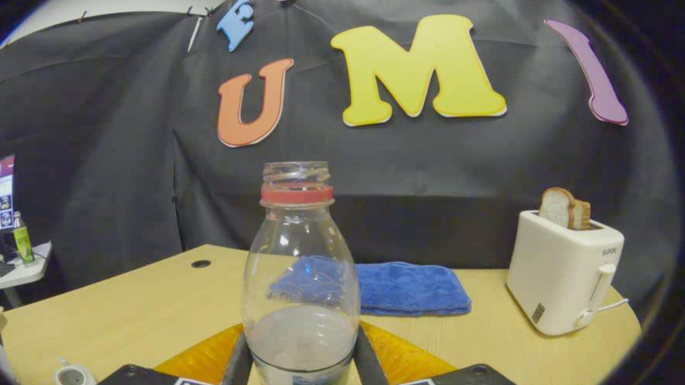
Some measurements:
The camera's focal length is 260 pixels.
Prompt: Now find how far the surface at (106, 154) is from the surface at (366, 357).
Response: 51.0 in

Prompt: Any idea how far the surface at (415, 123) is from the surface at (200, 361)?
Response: 20.9 in

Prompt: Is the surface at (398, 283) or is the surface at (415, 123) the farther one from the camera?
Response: the surface at (415, 123)

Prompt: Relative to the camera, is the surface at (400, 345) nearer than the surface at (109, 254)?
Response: yes

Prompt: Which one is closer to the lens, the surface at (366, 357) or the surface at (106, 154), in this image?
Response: the surface at (366, 357)

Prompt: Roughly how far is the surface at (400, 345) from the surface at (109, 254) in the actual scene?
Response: 49.6 in

